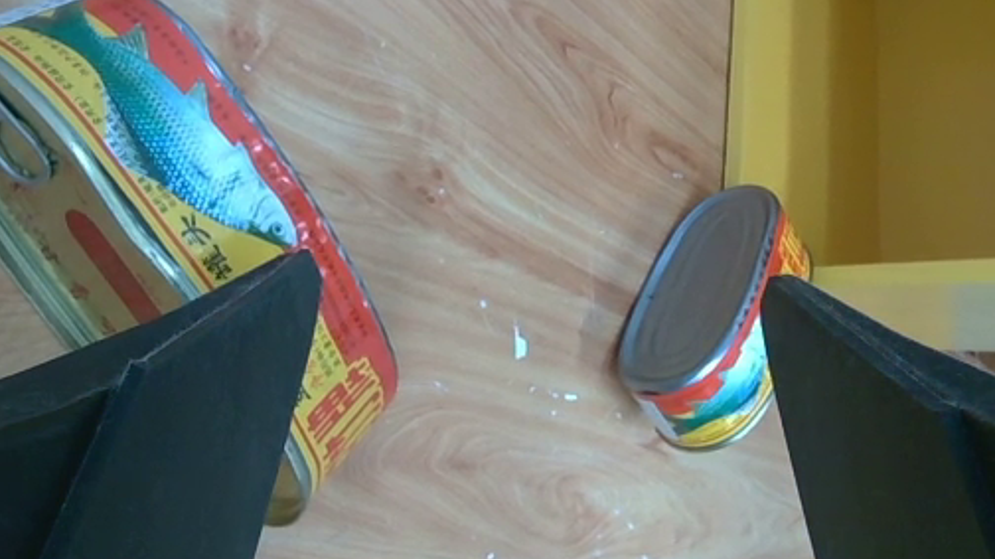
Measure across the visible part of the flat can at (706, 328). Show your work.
Physical size ≈ 14.5 cm
Endpoints: (672, 445), (749, 186)
Size in pixels = sqrt((749 - 672)^2 + (445 - 186)^2) = 270 px
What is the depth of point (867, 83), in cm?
65.3
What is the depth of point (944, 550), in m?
0.083
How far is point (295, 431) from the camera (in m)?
0.186
